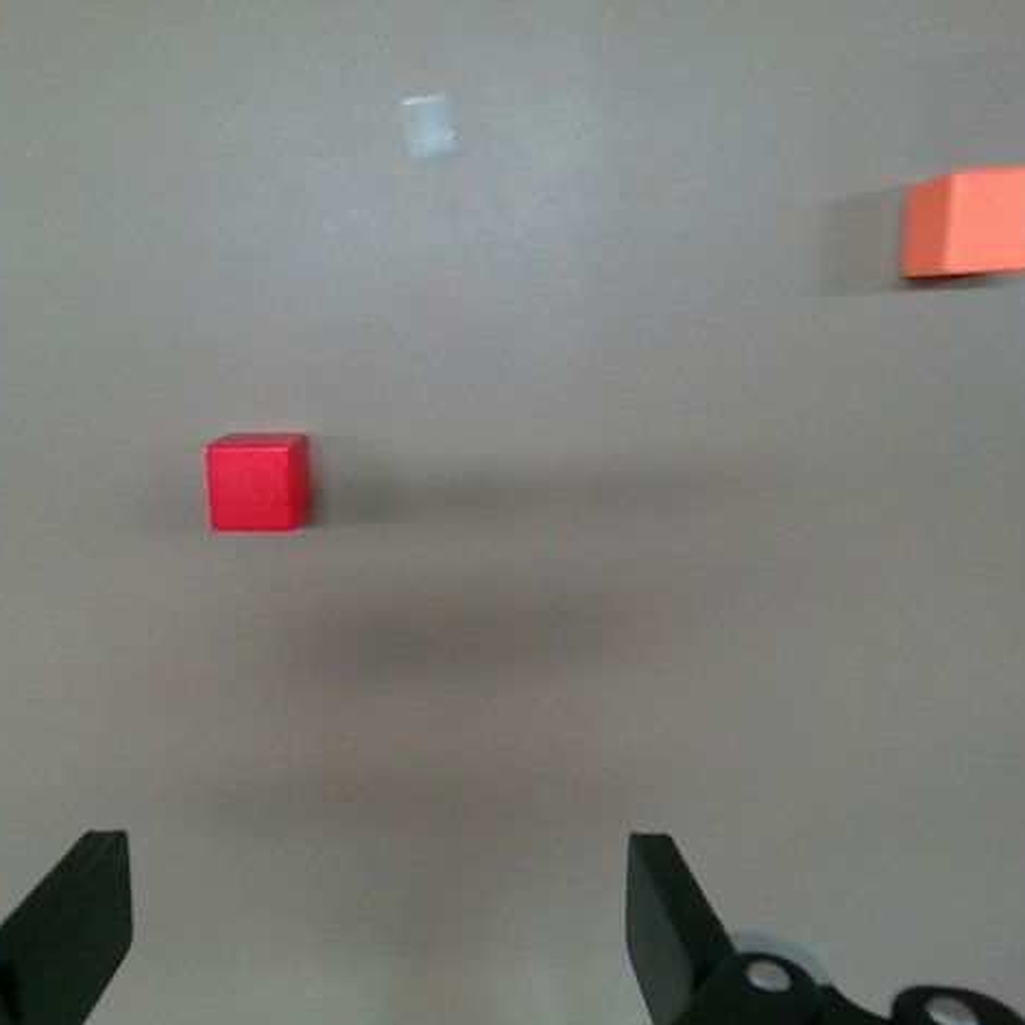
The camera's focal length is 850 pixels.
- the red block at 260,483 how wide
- 6.2 cm
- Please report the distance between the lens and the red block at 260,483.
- 46.3 cm
